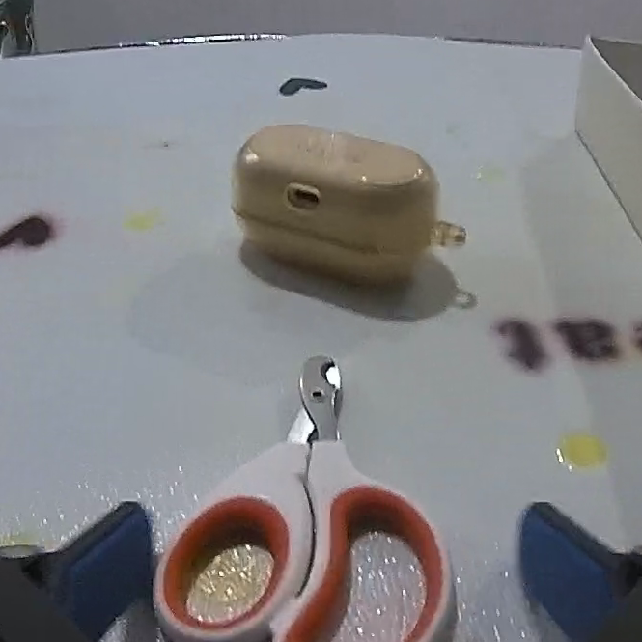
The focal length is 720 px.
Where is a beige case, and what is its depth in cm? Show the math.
Position in the image: (336, 205)
Edges: (230, 180), (435, 229)
Apparent size = √((435 - 230)² + (229 - 180)²) = 211 px
Physical size ≈ 7.1 cm
Depth = focal length × physical size / apparent size = 720 × 7.1 / 211 = 24.2 cm
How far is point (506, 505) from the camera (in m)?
0.170
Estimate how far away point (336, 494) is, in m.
0.163
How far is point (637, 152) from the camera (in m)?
0.261
